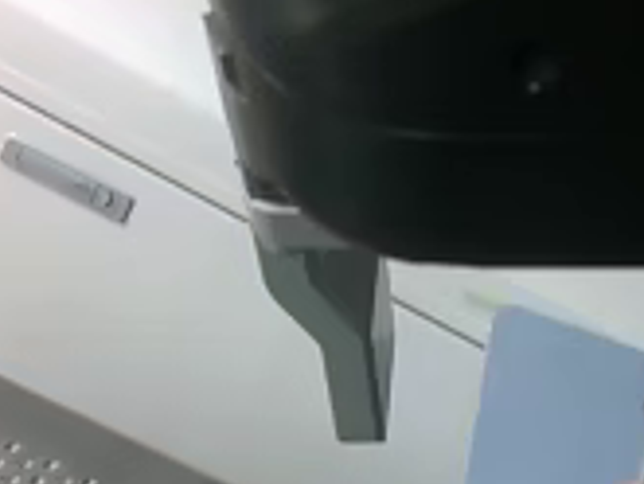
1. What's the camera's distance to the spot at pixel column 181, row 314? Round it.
Around 113 cm.
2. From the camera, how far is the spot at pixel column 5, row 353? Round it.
Around 116 cm.
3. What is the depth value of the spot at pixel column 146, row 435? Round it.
Around 117 cm.
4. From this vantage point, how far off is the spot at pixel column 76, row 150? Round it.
Around 110 cm.
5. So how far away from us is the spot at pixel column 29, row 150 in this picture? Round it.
Around 111 cm.
